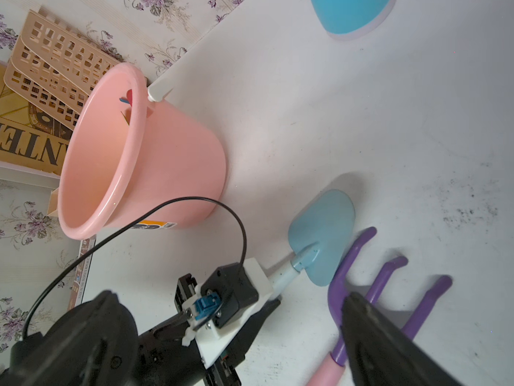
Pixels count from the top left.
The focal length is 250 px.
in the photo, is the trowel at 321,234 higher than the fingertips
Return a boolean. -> True.
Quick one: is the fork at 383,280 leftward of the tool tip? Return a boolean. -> False
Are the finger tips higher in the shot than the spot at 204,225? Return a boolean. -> False.
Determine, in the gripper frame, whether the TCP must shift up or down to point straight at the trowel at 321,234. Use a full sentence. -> To aim directly at the trowel at 321,234, the end effector must shift, in its own frame, down.
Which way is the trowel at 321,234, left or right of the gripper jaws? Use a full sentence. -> With respect to the fingers, the trowel at 321,234 is located on the right.
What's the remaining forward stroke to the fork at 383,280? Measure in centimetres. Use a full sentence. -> The axial distance from the jaws to the fork at 383,280 is 8.9cm.
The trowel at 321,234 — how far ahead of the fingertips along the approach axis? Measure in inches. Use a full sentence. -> The remaining forward travel before the fingers are even with the trowel at 321,234 is 5.9in.
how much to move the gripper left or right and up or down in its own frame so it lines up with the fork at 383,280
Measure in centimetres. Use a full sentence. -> The alignment correction needed for the fork at 383,280 in the tool frame is 13.7cm right and 9.3cm down.
